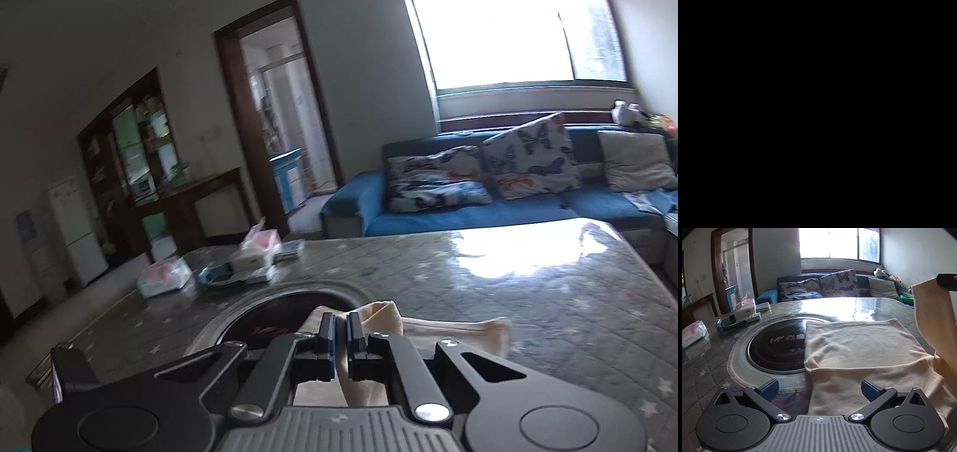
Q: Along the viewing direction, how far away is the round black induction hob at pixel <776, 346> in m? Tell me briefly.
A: 0.28 metres, roughly.
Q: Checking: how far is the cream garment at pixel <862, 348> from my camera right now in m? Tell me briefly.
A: 0.25 metres from the camera.
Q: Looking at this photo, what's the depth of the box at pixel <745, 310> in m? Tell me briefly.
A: Somewhere near 0.40 metres.
